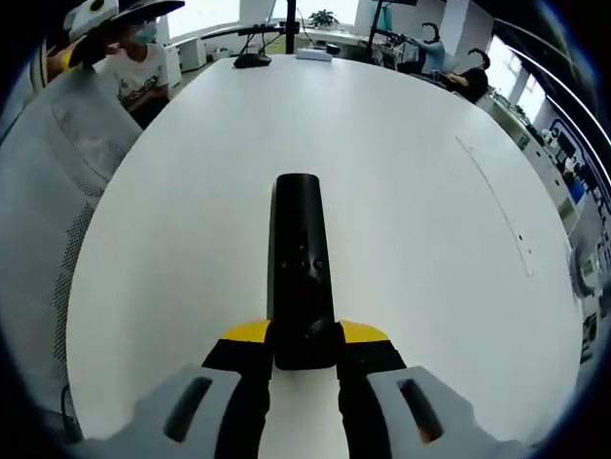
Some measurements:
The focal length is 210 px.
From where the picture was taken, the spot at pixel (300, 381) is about 10.6cm away.
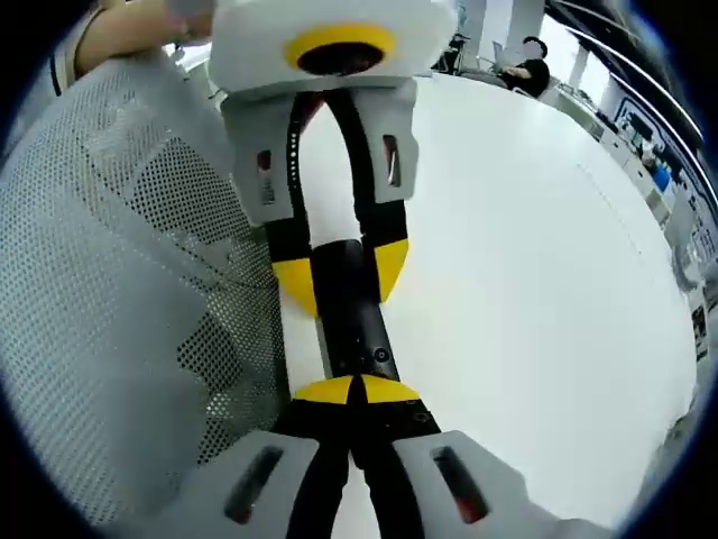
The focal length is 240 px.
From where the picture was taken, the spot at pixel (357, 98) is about 8.5cm away.
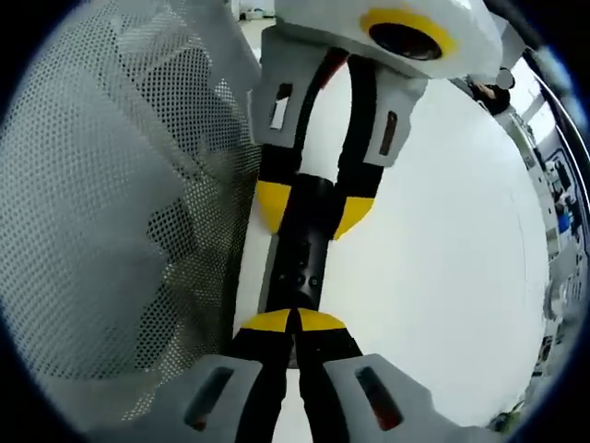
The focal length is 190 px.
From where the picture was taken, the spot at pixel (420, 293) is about 14.8cm away.
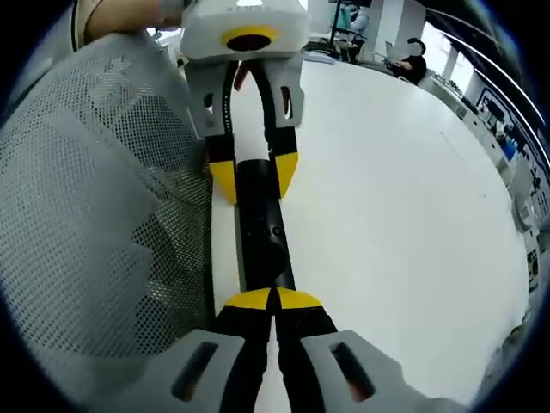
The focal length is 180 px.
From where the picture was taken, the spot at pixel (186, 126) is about 19.5cm away.
